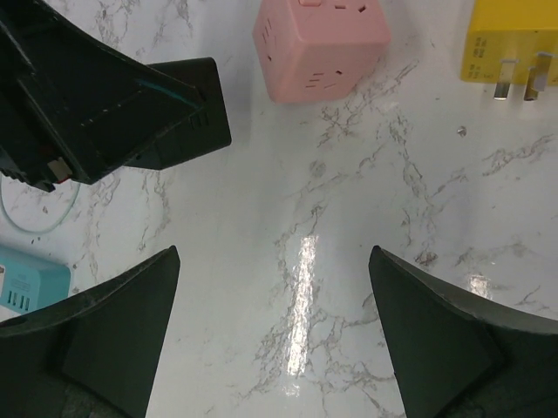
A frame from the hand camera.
Operator: For avoiding the pink plug block @ (316,45), which lateral direction is correct for the gripper?
Robot: left
Operator: Could you work out how the blue charger @ (36,283) must move to reach the pink plug block @ (316,45), in terms of the camera's left/right, up/down and forward/back?
Robot: right 259 mm / up 159 mm / back 154 mm
